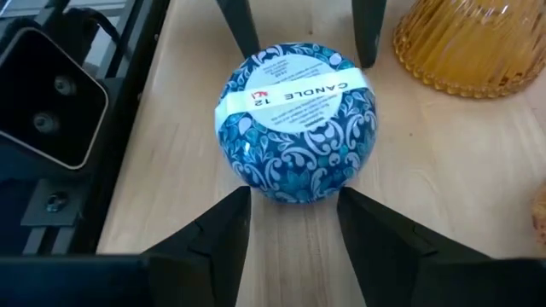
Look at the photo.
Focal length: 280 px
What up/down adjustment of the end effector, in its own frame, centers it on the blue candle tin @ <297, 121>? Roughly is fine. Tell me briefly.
It's 3 centimeters up.

